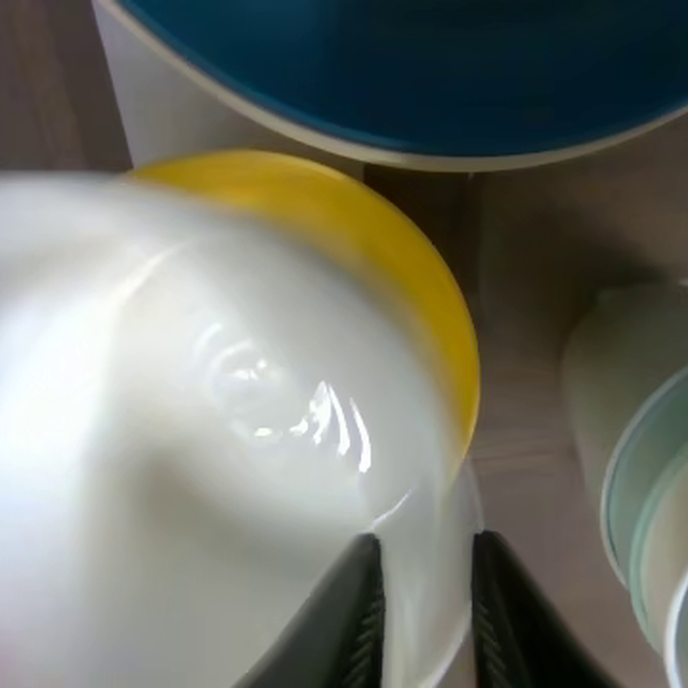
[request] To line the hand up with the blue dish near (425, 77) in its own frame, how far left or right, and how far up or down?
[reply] It's 0.2 centimetres to the left and 6.4 centimetres up.
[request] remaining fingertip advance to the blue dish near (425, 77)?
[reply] 10.0 centimetres ahead.
